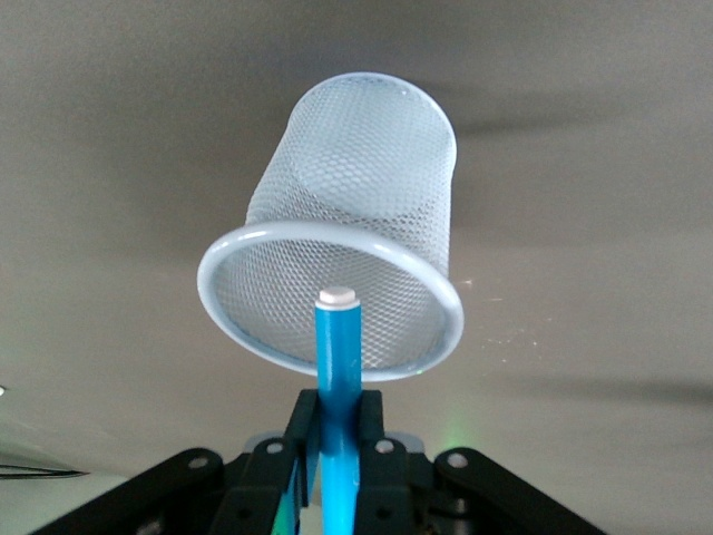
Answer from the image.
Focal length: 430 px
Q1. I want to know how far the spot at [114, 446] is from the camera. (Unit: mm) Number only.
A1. 751

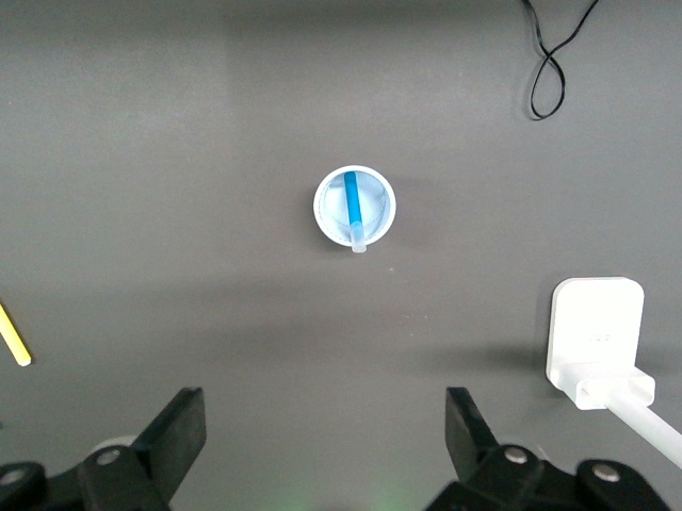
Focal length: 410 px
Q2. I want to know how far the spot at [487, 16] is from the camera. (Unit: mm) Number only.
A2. 499

